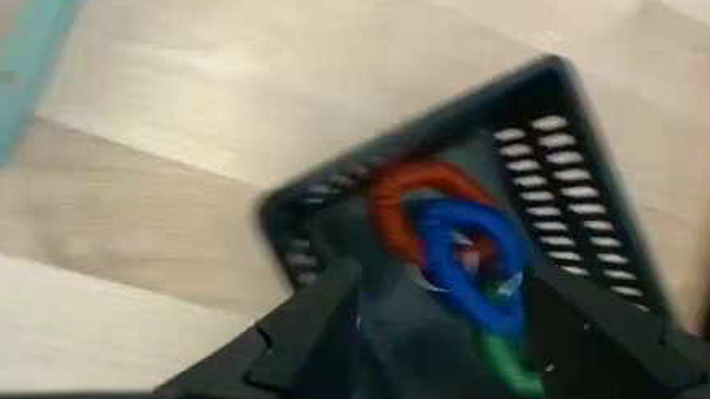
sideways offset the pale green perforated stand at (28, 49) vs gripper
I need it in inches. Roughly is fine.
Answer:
left by 5 inches
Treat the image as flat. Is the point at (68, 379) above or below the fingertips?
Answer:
below
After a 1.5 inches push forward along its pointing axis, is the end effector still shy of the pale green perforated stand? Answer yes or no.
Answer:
yes
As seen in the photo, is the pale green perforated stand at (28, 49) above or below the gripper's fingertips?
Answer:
above
